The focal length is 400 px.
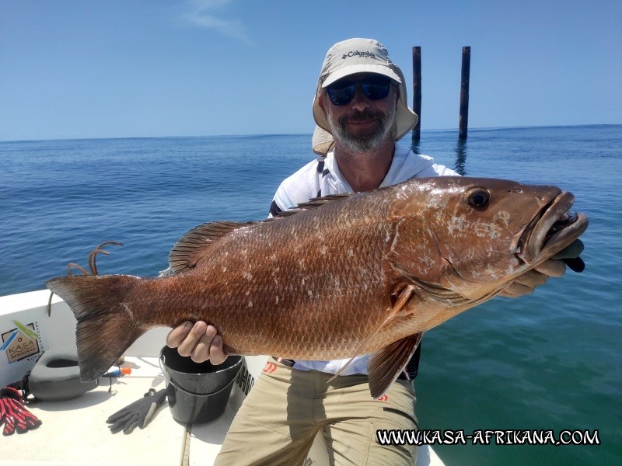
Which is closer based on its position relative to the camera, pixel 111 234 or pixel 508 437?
pixel 508 437

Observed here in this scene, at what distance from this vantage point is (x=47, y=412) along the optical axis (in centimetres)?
380

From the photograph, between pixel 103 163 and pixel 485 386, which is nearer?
pixel 485 386

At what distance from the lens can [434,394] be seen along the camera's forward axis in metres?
5.34

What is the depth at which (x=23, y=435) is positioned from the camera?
349cm

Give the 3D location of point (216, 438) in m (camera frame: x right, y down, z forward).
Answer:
(-0.86, 1.88, 3.67)

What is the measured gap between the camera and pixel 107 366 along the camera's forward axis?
2381mm

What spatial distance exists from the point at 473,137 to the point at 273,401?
7710cm

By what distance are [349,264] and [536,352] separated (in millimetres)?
5457

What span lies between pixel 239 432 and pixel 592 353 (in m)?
5.55

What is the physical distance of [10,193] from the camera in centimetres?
2119

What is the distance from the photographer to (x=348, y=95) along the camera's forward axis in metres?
3.22

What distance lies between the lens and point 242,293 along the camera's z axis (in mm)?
2225

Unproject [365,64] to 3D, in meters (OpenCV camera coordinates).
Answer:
(0.43, -1.32, 3.12)

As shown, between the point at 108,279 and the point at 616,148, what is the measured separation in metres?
46.6

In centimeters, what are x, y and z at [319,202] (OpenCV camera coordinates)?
(5, -18, 234)

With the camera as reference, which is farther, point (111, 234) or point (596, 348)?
point (111, 234)

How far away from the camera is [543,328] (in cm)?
670

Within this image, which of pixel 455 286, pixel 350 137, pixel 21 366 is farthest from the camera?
pixel 21 366

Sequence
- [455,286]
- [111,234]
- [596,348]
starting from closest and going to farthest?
[455,286] → [596,348] → [111,234]

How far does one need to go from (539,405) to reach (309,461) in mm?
3396

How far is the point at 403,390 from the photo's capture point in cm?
300

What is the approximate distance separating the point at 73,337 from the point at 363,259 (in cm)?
402
